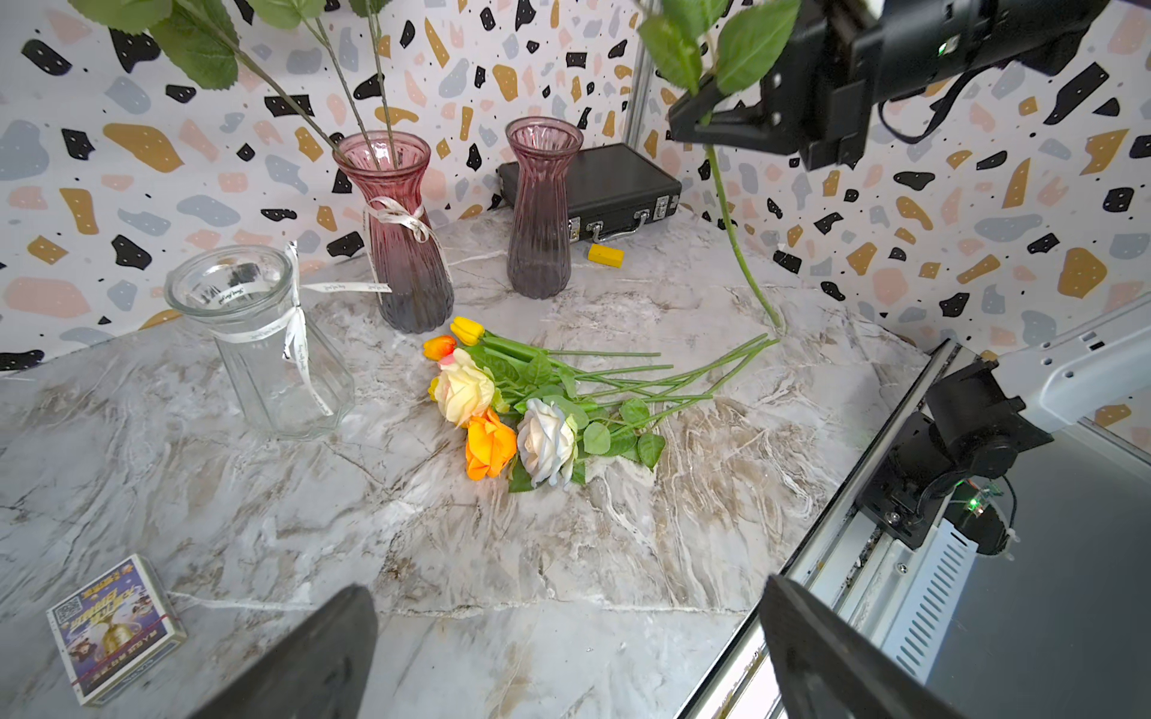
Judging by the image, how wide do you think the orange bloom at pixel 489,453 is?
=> 5.1 centimeters
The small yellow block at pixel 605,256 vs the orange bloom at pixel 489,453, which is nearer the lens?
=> the orange bloom
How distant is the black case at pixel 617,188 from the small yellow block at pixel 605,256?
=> 13.8 centimeters
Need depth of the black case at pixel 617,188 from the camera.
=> 73.5 centimeters
